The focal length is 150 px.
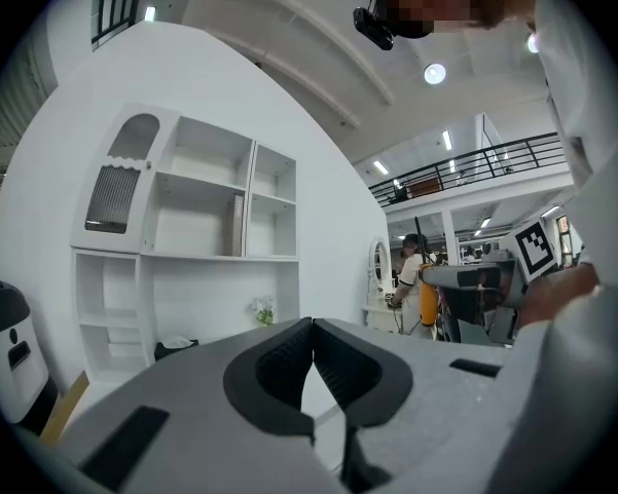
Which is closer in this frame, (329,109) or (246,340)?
(246,340)

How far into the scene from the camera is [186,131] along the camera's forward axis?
0.549 metres

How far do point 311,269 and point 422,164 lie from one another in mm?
5726

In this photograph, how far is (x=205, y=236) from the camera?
72.5 cm

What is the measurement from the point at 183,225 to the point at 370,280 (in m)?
1.834

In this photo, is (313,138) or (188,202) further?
(313,138)

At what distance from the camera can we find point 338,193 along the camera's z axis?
153.8 centimetres

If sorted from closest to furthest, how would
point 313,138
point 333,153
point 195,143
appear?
point 195,143 → point 313,138 → point 333,153

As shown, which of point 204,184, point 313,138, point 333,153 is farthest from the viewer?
point 333,153

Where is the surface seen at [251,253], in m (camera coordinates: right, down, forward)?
(-0.341, 0.037, 0.887)

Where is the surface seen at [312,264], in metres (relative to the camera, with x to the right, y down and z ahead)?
(0.024, 0.133, 1.169)

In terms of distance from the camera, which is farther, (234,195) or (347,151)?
(347,151)

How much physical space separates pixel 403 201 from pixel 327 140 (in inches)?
125.35

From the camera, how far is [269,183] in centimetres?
102.0

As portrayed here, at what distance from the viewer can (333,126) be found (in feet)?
13.563

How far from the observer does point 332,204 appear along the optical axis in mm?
1438

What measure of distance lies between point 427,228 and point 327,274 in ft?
16.418

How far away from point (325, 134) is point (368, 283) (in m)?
1.847

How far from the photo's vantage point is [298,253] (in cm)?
82.6

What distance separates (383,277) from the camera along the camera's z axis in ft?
6.882

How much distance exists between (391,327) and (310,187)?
1.514 meters

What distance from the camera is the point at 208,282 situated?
71.7 centimetres

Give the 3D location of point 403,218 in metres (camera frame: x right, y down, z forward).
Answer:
(2.582, -0.782, 3.829)
